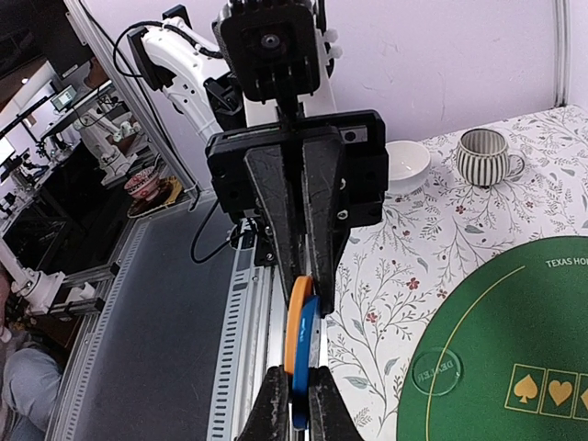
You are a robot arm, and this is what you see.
The camera sees the spot at 480,88 at a depth of 608 millimeters.
Of the two, the spot at 171,222 and the spot at 258,22, the one nearest the camera is the spot at 258,22.
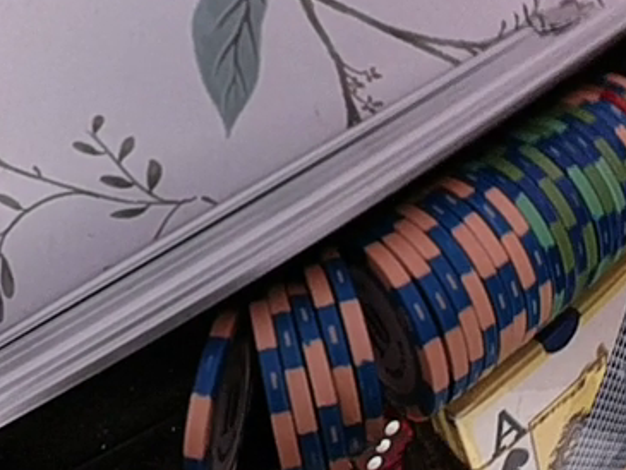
The camera sees the spot at 499,112 at a depth of 102 millimeters.
